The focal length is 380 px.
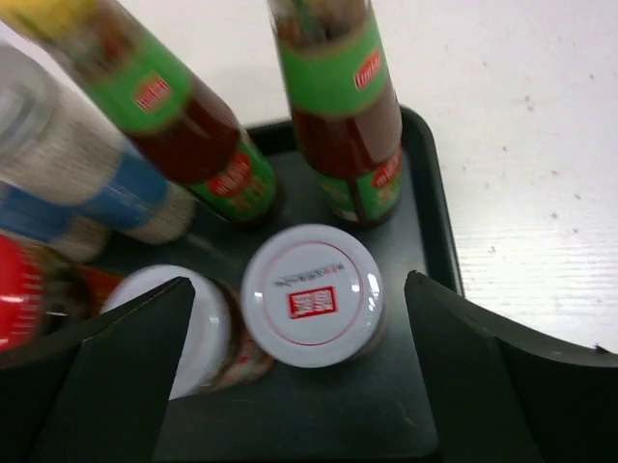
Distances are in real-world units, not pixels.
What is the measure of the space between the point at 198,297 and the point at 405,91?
224mm

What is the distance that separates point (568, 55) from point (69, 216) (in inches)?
14.73

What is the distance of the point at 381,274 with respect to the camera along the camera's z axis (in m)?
0.254

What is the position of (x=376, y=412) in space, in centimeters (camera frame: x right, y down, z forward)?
(4.0, 10.8, 23.0)

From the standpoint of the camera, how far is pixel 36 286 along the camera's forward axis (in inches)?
6.08

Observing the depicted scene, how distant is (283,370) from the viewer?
0.250m

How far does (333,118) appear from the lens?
0.481 ft

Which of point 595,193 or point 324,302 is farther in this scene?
point 595,193

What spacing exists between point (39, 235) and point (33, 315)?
0.131m

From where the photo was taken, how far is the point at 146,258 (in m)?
0.297

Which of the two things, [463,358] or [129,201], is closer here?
[463,358]

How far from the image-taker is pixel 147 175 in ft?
0.781

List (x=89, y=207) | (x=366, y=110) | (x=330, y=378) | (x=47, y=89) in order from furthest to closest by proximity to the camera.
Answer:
(x=330, y=378), (x=89, y=207), (x=47, y=89), (x=366, y=110)

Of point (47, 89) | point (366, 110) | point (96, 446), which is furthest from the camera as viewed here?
point (47, 89)

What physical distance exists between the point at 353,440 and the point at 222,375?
106 mm

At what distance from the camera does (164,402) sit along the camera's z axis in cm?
12.1

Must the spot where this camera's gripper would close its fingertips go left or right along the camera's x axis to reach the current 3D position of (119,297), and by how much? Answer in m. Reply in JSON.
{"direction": "left", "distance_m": 0.074}

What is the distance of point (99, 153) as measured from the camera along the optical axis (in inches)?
7.99

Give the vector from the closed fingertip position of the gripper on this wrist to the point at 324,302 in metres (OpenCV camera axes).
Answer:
(0.011, 0.008, 0.005)

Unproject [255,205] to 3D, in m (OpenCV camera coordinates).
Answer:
(-0.037, -0.019, 0.253)

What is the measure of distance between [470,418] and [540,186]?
207 millimetres

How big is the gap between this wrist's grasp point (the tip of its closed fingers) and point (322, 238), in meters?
0.024

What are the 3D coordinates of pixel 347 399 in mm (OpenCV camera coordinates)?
(23, 103, 236)

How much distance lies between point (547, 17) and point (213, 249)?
30.3 cm

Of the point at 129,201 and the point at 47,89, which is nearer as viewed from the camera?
the point at 47,89

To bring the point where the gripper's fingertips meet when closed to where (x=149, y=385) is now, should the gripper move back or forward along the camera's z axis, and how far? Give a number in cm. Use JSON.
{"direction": "back", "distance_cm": 3.9}

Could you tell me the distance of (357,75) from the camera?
132 millimetres
